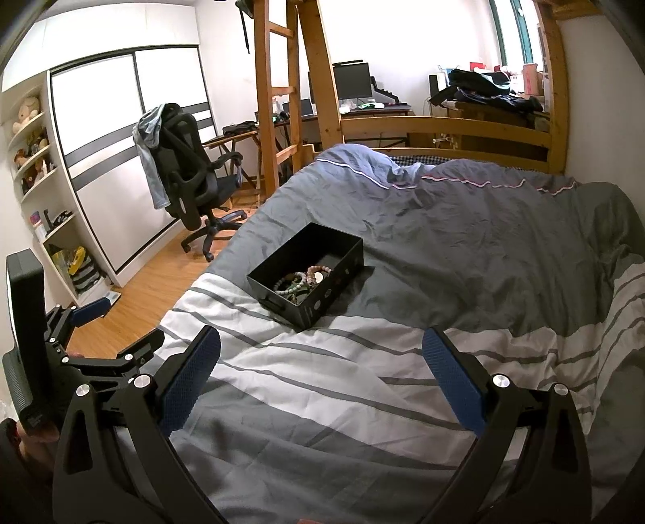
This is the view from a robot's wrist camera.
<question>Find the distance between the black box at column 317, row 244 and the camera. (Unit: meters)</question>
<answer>0.508 meters</answer>
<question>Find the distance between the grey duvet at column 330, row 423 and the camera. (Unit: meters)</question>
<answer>0.236 meters</answer>
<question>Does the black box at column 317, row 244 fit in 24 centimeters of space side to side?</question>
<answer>Yes</answer>
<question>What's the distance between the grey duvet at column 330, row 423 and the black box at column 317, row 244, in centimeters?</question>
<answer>34.7 centimeters</answer>
